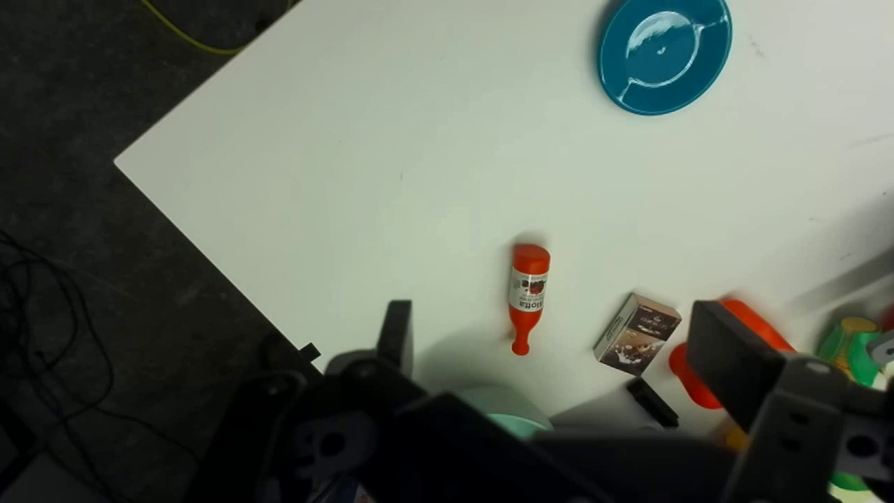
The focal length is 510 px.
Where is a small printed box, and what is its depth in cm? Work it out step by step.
Location: (634, 337)
Opposite edges: (613, 367), (659, 303)
Span in pixels = √((659 − 613)² + (367 − 303)²) = 79 px
True span ≈ 7.9 cm
Depth = focal length × true span ÷ span in pixels = 510 × 7.9 ÷ 79 = 51.0 cm
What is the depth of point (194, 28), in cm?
115.7
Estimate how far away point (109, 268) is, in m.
1.42
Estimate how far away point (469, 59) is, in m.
0.40
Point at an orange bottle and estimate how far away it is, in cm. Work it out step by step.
Location: (529, 253)
Opposite edges: (508, 297), (543, 302)
Span in pixels = √((543 − 508)² + (302 − 297)²) = 35 px
True span ≈ 3.2 cm
Depth = focal length × true span ÷ span in pixels = 510 × 3.2 ÷ 35 = 46.6 cm
